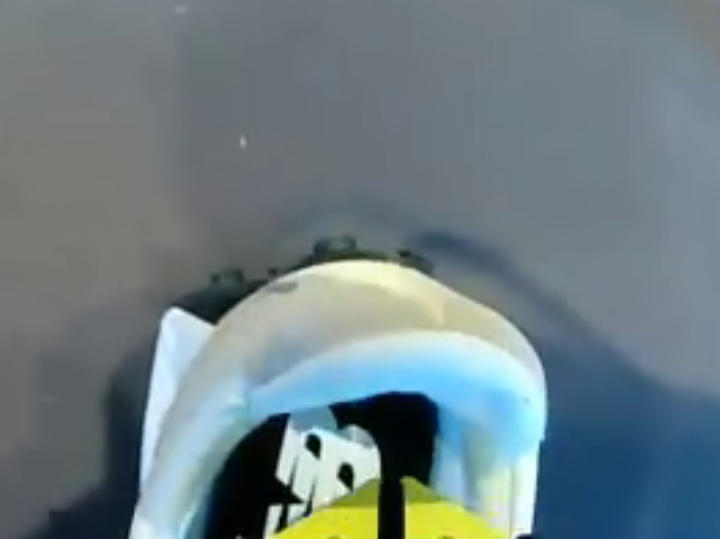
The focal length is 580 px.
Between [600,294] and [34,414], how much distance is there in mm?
228

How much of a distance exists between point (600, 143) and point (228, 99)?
172mm

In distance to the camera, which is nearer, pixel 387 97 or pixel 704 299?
pixel 387 97

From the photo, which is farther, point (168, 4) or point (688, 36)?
point (688, 36)

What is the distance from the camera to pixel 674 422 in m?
0.240

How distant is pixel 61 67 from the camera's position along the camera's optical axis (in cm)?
18.3

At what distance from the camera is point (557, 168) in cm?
24.3

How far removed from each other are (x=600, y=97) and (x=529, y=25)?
51 millimetres

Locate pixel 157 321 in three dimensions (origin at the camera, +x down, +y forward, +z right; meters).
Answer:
(0.017, 0.180, -0.066)

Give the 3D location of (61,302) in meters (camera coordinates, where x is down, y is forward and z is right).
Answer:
(0.011, 0.171, -0.098)

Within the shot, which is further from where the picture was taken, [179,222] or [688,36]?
[688,36]

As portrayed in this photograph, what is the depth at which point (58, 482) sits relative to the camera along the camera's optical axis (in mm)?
159

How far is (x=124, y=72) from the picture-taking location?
19.1cm

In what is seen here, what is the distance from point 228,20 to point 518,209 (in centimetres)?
14.1

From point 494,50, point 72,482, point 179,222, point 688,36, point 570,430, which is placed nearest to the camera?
point 72,482

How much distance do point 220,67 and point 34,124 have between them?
7.3 cm

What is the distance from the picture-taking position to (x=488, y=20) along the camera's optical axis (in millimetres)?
248

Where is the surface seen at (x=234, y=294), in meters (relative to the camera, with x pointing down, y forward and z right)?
(0.008, 0.189, -0.042)

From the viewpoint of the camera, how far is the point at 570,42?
263 mm

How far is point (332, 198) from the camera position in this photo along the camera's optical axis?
0.679 ft

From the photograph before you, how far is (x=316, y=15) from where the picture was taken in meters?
0.220

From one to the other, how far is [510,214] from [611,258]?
0.057m

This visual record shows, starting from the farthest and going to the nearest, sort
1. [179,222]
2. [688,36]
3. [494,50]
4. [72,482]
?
[688,36], [494,50], [179,222], [72,482]
